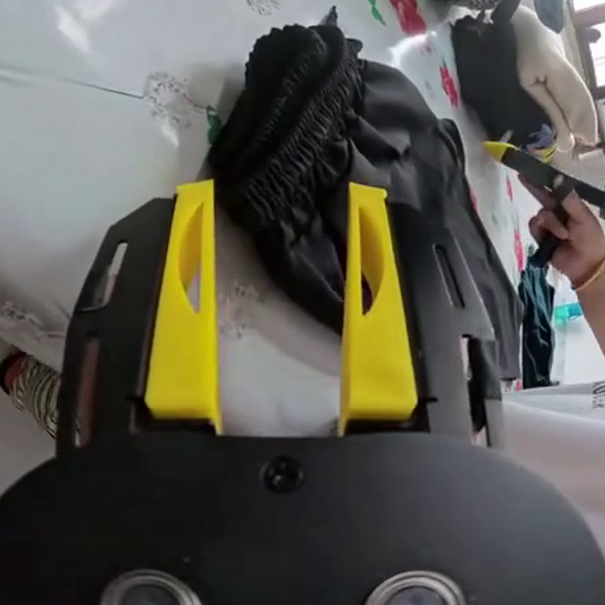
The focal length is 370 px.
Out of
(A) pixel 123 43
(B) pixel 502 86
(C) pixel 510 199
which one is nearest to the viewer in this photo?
(A) pixel 123 43

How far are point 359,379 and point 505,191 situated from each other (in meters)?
1.026

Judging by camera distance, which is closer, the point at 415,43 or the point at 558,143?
the point at 415,43

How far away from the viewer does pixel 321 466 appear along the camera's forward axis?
0.058 m

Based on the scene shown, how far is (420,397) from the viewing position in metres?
0.073

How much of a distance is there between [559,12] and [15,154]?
839mm

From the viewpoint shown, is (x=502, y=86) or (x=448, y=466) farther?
(x=502, y=86)

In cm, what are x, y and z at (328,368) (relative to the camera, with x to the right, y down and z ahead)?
(2.0, 5.0, 28.4)

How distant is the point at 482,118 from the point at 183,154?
738 mm

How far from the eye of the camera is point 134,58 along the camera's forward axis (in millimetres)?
153

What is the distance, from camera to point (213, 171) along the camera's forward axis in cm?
19.8

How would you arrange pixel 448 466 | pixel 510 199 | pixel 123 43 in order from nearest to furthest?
pixel 448 466 < pixel 123 43 < pixel 510 199

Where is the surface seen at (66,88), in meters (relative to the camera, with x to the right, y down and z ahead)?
(-0.111, -0.091, 0.129)

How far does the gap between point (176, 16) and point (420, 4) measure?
57.3cm

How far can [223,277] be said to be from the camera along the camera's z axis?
20.9cm

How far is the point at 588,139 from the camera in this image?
0.646 m

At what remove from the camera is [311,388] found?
0.274 m

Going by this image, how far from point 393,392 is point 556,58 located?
34.15 inches

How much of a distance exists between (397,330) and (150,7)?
0.709 ft

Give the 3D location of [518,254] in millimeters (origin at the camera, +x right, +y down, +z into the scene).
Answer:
(634, -104, 993)

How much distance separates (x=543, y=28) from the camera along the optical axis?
0.544 metres

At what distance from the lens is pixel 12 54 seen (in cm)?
10.6
